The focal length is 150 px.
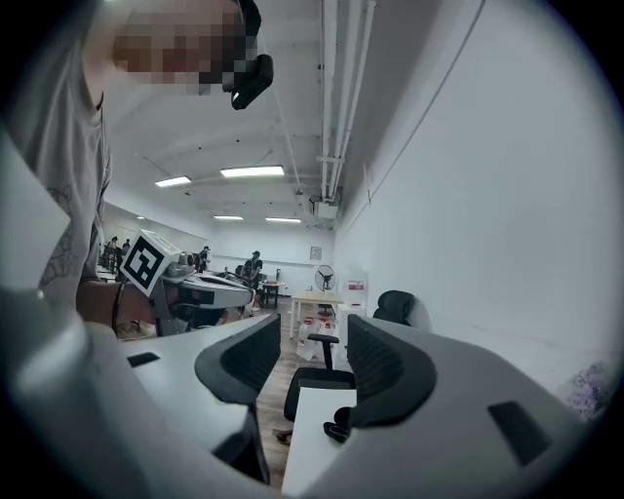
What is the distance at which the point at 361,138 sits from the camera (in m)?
1.993

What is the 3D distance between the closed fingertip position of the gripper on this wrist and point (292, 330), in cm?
297.0

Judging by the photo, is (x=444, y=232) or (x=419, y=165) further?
(x=419, y=165)

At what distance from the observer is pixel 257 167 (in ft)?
7.526

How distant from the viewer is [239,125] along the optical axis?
211.7cm

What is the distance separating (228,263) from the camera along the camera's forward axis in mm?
5631

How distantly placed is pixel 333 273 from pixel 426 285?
3849mm

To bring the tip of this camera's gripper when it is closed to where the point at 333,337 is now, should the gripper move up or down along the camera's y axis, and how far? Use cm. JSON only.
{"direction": "down", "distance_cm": 68.8}

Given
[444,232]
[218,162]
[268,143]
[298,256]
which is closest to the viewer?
[444,232]

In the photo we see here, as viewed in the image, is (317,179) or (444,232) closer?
(444,232)

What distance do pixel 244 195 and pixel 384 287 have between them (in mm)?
4826

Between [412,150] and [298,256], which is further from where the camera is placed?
[298,256]

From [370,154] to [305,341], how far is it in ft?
8.964

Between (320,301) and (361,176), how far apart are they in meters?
2.223

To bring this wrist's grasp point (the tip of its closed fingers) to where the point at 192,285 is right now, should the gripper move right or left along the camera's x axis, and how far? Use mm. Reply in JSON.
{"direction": "left", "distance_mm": 152}

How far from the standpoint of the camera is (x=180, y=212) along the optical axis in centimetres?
452.6

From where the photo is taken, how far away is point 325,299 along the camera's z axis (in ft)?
8.754

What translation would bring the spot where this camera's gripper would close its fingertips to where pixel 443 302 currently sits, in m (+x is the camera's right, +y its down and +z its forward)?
(0.595, 0.197, 0.413)

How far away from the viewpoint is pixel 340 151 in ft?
5.540

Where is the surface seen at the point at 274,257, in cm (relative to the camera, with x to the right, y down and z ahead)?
(-148.2, 40.2, 559.4)

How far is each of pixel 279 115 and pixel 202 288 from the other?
2.942 meters

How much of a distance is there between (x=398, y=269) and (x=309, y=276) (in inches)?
185.87

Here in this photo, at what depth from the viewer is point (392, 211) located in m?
1.113

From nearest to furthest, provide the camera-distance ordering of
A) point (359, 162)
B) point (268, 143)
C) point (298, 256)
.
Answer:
point (359, 162) → point (268, 143) → point (298, 256)

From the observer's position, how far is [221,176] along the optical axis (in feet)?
11.582

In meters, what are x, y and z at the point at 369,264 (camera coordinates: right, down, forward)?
(0.656, 0.203, 1.670)

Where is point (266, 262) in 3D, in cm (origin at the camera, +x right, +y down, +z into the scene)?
(-180.0, 59.6, 560.3)
